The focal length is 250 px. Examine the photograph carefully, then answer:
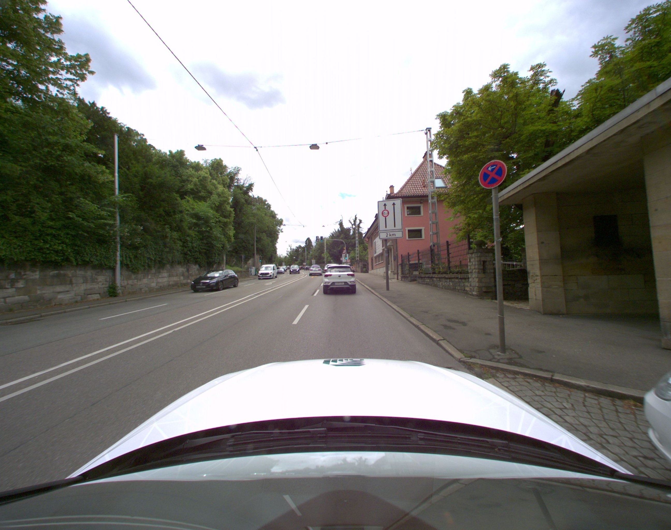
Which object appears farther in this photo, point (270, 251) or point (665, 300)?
point (270, 251)

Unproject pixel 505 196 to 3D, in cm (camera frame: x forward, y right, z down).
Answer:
(666, 439, -177)

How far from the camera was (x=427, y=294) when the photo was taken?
10427mm

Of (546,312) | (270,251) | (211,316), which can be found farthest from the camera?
(270,251)

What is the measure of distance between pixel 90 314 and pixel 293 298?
24.2ft

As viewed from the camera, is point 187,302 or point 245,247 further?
point 245,247

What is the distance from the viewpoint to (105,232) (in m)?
12.3

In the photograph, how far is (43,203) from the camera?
33.4 ft

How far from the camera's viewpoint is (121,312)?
9.23 m

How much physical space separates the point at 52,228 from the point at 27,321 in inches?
171

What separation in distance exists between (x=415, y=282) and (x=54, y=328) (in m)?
15.5

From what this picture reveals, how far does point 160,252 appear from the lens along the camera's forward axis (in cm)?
1680

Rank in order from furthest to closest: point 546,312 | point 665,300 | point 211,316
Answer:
point 211,316, point 546,312, point 665,300

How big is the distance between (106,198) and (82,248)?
2.75 metres

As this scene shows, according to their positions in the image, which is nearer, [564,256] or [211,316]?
[564,256]

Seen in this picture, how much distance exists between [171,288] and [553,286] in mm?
21227

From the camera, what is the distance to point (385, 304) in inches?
360

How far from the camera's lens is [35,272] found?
1008cm

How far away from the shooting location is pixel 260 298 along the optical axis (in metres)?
11.7

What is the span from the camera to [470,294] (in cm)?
954

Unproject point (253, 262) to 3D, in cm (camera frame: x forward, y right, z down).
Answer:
(4250, -1461, -17)

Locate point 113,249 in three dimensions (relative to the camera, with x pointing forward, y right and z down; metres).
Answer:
(13.30, -12.01, -0.71)

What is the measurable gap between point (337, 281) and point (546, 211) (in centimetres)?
846
